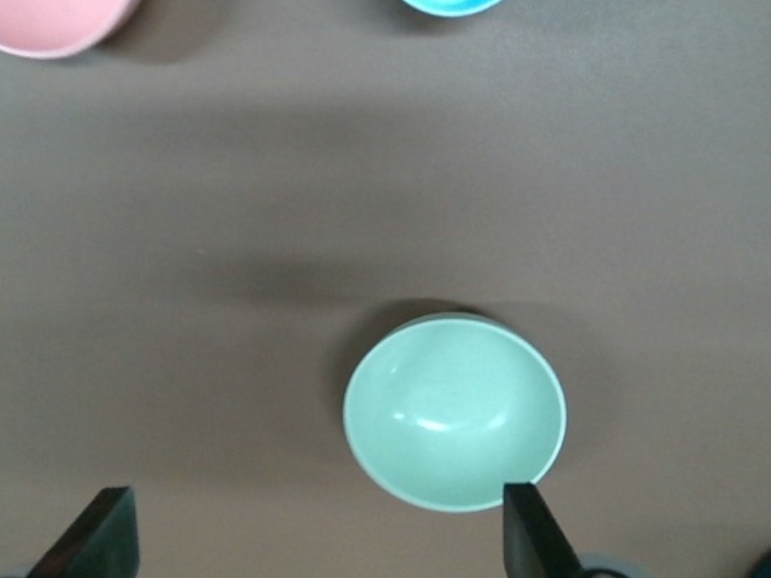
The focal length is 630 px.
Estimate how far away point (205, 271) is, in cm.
42.9
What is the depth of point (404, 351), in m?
0.41
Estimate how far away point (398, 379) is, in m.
0.42
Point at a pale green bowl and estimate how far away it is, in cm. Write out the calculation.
Position in the image: (453, 400)
Edges: (383, 487), (526, 344)
Span in the image = √((526 − 383)² + (487 − 344)²) = 202 px
Real span ≈ 13.3 cm
Distance = focal length × real span ÷ span in the image = 630 × 13.3 ÷ 202 = 41.5 cm
